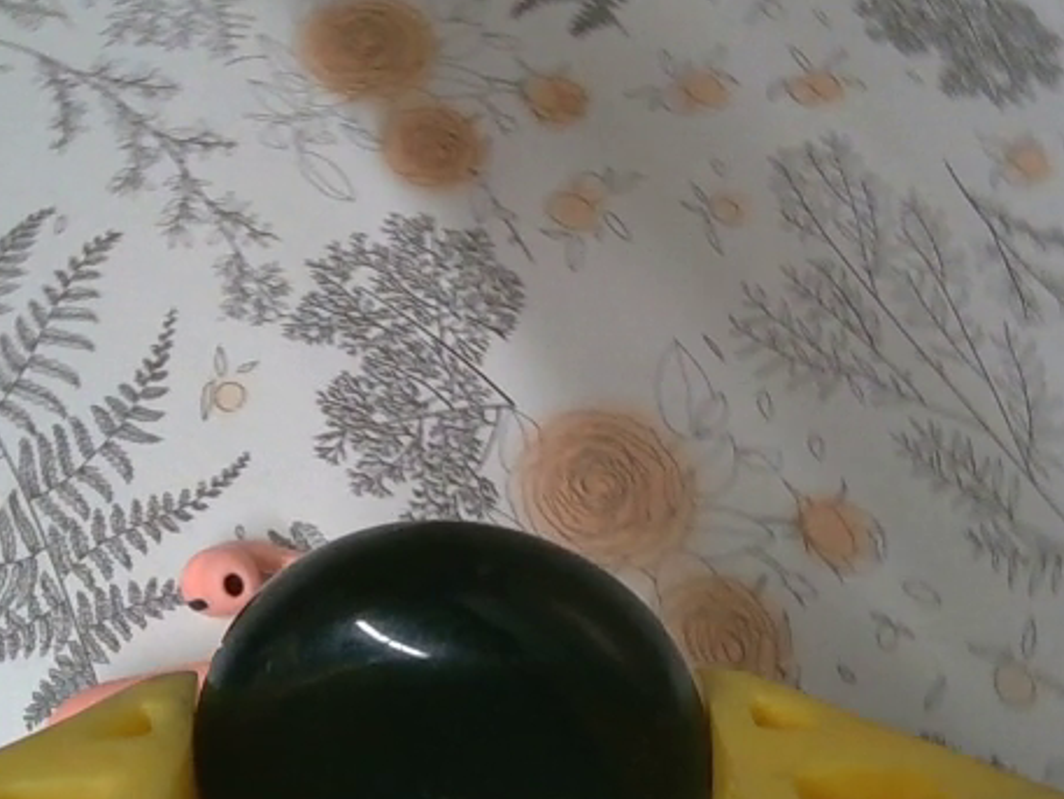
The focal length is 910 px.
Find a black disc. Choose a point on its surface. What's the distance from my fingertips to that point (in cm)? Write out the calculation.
Where the fingertips would meet: pixel (449, 727), depth ≈ 9.3 cm
Black disc: pixel (455, 737), depth ≈ 7.5 cm
Forward = object depth - fingertip depth = 7.5 - 9.3 = -1.8 cm
Right of the fingertips ≈ 0.0 cm
Down from the fingertips ≈ -0.6 cm
Total distance = sqrt(forward^2 + right^2 + down^2) = sqrt((-1.8)^2 + 0.0^2 + (-0.6)^2) = 1.9 cm
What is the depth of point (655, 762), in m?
0.075
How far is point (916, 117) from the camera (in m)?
0.264
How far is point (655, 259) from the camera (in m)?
0.240
